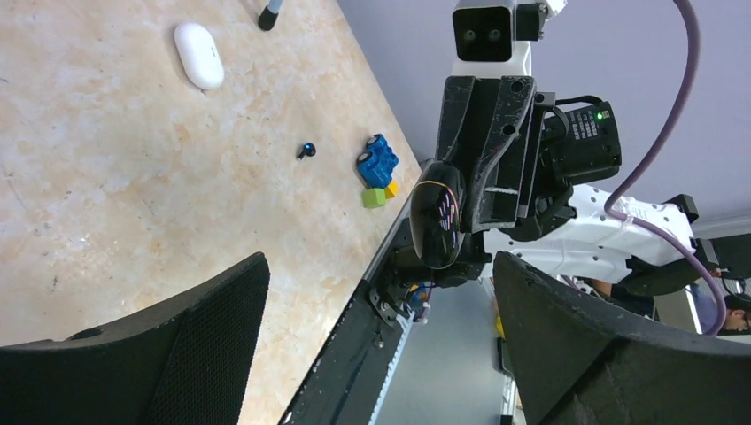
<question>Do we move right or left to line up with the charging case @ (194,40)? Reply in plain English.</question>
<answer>Should be left.</answer>
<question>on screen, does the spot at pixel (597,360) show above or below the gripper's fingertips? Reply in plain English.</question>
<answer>The spot at pixel (597,360) appears below the gripper's fingertips in the photo.</answer>
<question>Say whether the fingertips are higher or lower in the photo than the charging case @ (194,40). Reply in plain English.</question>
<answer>In the photo, the fingertips appear lower than the charging case @ (194,40).</answer>
